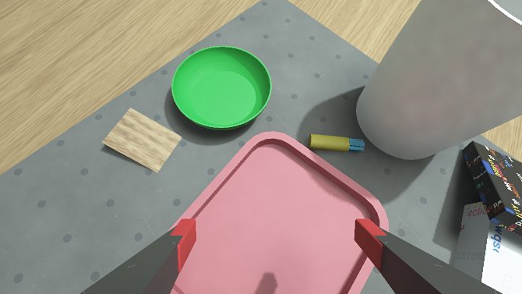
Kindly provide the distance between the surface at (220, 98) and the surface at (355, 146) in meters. 0.145 meters
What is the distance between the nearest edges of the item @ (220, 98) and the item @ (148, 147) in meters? 0.021 meters
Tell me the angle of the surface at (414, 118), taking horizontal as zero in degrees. 88 degrees
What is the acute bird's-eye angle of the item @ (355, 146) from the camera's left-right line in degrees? 4 degrees
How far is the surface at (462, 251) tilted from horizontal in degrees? 90 degrees
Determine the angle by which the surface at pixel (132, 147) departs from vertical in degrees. 78 degrees
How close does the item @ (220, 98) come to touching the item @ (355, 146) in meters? 0.052 meters
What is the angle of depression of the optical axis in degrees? 67 degrees
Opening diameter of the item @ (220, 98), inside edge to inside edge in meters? 0.094 meters
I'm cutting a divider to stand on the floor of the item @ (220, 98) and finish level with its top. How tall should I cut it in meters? 0.022 meters
